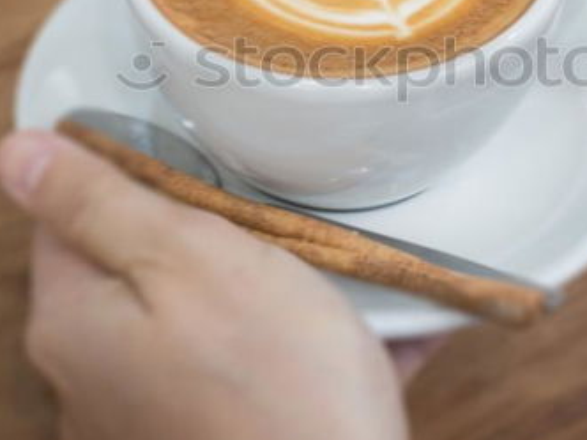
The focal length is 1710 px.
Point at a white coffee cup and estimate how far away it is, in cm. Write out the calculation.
Pixel: (356, 112)
Edges: (190, 119), (557, 9)
Size in pixels = √((557 − 190)² + (119 − 9)²) = 383 px
Real size ≈ 8.6 cm
Depth = focal length × real size / size in pixels = 1710 × 8.6 / 383 = 38.4 cm
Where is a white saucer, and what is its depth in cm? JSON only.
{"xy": [476, 205], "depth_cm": 41.0}
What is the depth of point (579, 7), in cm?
44.1
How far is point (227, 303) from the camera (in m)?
0.35
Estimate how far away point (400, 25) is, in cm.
38.5
